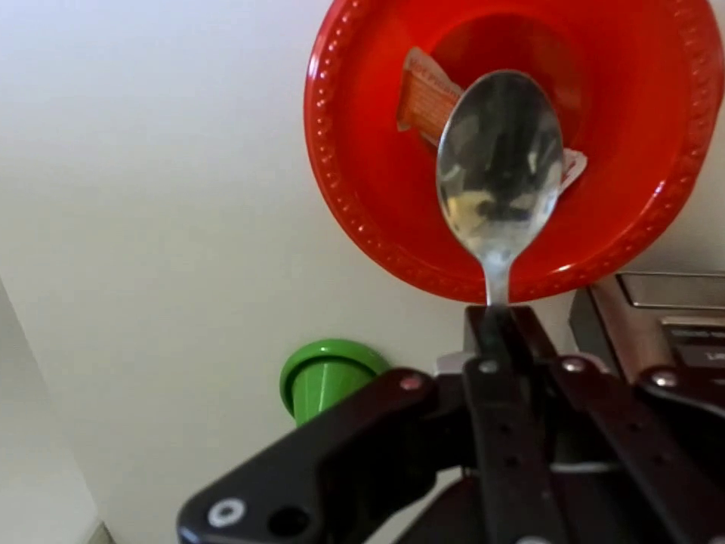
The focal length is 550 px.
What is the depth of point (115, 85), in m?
0.256
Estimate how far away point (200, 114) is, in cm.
25.9
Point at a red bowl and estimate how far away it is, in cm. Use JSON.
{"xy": [620, 55], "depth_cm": 21.3}
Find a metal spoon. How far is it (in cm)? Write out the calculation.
Pixel: (499, 149)
Edges: (437, 181), (559, 194)
Apparent size = √((559 - 437)² + (194 - 181)²) = 123 px
Physical size ≈ 3.8 cm
Depth = focal length × physical size / apparent size = 550 × 3.8 / 123 = 17.0 cm
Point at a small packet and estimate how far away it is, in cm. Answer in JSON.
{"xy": [432, 93], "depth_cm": 22.8}
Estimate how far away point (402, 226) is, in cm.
23.7
